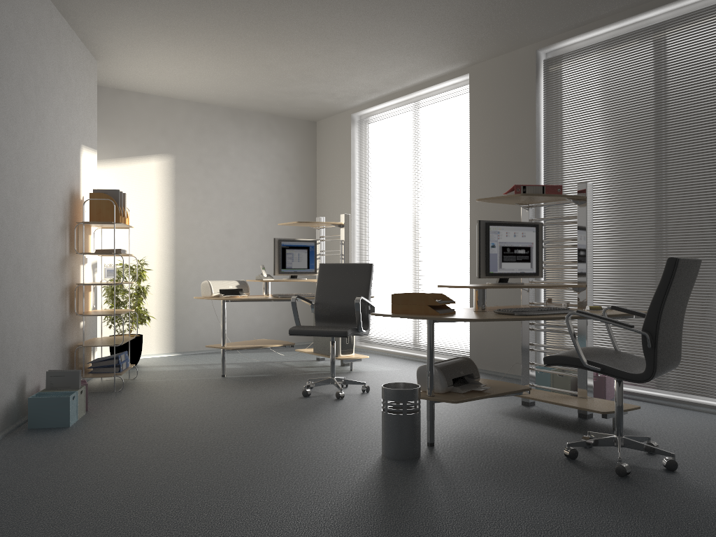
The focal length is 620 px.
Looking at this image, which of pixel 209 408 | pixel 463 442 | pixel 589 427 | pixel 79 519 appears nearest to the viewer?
pixel 79 519

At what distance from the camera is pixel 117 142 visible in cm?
684

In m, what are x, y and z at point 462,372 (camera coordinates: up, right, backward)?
(-0.62, 0.62, -3.69)

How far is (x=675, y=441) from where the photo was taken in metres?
3.57

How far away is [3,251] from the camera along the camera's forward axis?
3732 mm

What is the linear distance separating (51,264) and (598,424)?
4007 millimetres

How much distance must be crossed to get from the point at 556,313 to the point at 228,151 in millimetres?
5179

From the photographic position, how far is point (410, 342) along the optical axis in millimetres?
6957

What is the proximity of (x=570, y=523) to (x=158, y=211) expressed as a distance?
5.86m

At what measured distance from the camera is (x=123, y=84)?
6678mm

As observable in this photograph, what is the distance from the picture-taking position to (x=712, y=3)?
171 inches

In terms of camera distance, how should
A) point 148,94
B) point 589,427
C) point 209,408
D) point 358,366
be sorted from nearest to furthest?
point 589,427
point 209,408
point 358,366
point 148,94

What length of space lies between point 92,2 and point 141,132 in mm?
2448

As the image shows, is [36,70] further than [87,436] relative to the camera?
Yes

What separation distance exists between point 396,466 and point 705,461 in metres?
1.59

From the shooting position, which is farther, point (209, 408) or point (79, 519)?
point (209, 408)

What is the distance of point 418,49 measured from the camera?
18.5ft

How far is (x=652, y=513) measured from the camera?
251 centimetres

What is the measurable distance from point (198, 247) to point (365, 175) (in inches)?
87.5

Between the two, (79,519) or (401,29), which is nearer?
(79,519)

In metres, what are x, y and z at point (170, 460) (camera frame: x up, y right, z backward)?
(-1.00, -0.98, -3.22)

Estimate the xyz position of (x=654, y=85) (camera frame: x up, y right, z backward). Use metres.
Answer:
(1.38, 2.24, -4.68)

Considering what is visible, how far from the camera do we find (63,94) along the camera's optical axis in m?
4.92
